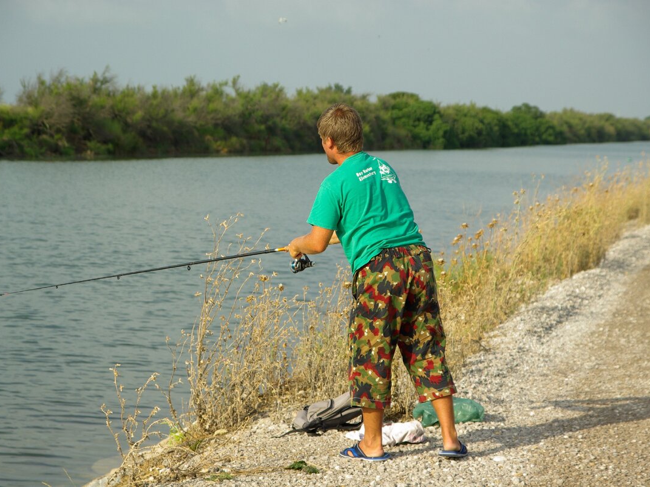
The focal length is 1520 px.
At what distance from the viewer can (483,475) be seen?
845cm

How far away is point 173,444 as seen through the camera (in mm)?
10763

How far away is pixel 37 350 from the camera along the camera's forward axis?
17399 millimetres

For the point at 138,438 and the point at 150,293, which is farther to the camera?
the point at 150,293

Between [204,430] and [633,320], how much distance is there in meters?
7.65

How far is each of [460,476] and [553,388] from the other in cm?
413

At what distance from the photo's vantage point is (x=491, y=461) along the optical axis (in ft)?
29.2

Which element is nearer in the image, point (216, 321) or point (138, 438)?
point (138, 438)

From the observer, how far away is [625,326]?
1680 centimetres

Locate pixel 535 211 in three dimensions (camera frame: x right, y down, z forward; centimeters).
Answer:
(282, -42, 2030)

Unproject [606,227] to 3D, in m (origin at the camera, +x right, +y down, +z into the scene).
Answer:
(4.95, -0.28, 26.65)

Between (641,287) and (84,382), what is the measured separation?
916cm

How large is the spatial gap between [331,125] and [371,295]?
95 cm

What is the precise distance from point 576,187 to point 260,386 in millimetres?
15352

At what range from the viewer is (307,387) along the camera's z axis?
12.2 m

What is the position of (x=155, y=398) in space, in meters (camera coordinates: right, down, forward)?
(-1.62, 1.48, 14.47)

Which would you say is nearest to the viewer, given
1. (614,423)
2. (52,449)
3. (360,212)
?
(360,212)

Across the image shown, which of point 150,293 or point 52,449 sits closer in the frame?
point 52,449

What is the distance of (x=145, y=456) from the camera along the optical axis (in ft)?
34.9

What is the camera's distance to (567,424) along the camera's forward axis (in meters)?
10.3

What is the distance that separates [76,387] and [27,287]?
9.35 metres

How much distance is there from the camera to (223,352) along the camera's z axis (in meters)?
12.2

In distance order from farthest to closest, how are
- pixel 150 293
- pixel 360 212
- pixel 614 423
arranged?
pixel 150 293, pixel 614 423, pixel 360 212
